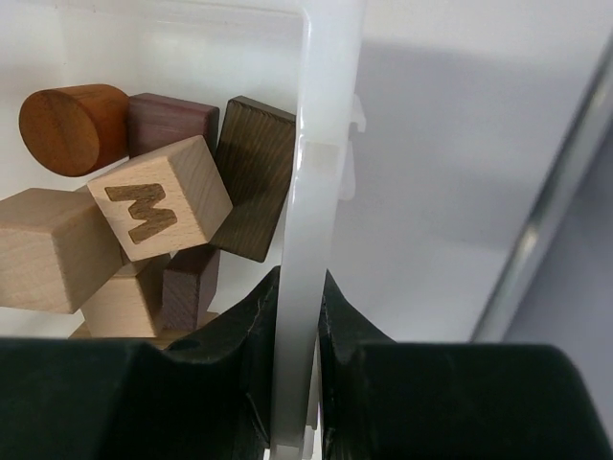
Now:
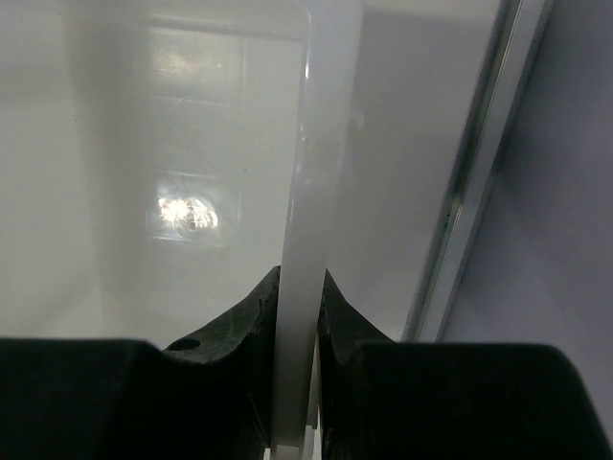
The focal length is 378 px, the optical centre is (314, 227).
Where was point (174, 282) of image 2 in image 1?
hidden
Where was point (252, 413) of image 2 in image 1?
on the gripper
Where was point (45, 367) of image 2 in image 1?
on the gripper
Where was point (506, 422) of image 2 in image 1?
on the gripper
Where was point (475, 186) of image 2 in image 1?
[568, 168]
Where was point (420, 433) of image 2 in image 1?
on the gripper
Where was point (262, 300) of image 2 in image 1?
on the gripper
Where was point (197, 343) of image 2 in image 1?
on the gripper
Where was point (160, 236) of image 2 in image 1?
hidden
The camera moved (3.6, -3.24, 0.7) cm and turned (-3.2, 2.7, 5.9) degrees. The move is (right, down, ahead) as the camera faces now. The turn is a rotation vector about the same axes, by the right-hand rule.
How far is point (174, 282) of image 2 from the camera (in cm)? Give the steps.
Same point in image 1: hidden, so can't triangulate
Depth ≈ 19.5 cm
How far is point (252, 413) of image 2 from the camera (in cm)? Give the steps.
Same point in image 1: it moves with the camera, so can't triangulate
Depth ≈ 7.7 cm
